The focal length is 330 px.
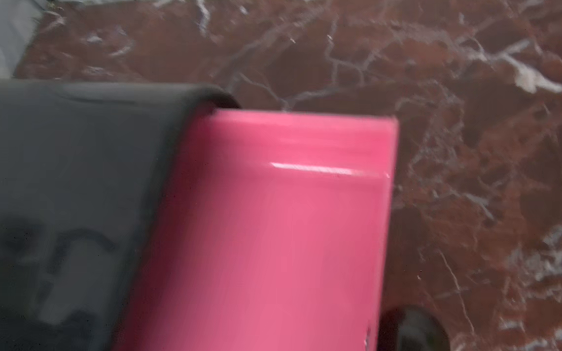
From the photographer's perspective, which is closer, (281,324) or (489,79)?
(281,324)

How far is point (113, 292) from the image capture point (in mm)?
125

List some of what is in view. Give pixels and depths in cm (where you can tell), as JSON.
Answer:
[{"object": "pink drawer", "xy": [255, 284], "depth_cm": 16.2}, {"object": "black knob", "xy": [413, 348]}]

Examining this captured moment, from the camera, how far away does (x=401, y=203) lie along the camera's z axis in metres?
0.281

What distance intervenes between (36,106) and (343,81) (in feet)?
0.848

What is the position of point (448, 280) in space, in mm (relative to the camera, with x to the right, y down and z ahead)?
(135, 78, 242)

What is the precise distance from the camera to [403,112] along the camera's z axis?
31.5 cm

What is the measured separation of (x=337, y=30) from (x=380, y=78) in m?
0.080

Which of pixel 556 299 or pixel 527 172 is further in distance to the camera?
pixel 527 172

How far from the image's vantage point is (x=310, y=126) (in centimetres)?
15.0

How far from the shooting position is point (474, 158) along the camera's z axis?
27.3cm

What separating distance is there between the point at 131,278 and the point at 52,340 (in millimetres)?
33

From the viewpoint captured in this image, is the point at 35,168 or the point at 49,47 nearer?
the point at 35,168

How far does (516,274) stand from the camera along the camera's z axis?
226 mm

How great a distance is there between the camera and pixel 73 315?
0.414ft

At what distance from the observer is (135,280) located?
12.9 cm

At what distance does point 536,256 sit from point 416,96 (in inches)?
6.67

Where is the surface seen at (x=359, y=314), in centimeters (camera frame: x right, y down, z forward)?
(3.6, 6.0, 14.3)
